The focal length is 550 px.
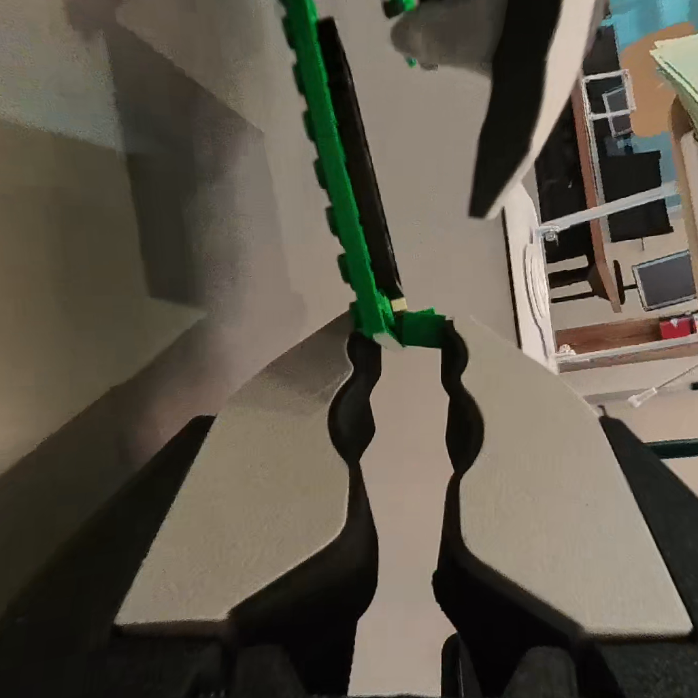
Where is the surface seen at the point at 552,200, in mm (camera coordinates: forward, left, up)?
(1763, -689, 491)

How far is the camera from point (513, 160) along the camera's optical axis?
14.0cm

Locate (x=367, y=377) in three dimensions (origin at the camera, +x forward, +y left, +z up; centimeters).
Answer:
(12.4, -0.5, -0.7)

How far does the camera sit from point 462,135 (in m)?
0.398

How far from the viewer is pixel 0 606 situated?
9.4 centimetres

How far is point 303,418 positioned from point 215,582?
3.2cm

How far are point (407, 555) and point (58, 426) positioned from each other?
0.153 m

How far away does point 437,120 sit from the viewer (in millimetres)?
347

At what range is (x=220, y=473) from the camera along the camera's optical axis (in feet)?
0.276

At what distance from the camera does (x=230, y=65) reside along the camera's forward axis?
17.0 cm

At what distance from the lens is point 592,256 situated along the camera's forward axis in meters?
1.968

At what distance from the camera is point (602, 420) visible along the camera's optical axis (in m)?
0.089

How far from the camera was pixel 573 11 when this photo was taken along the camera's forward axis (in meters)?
0.140

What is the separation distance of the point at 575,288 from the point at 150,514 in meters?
3.998

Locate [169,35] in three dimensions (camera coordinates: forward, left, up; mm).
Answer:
(150, 45, 81)

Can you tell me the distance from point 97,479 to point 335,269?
4.60 inches
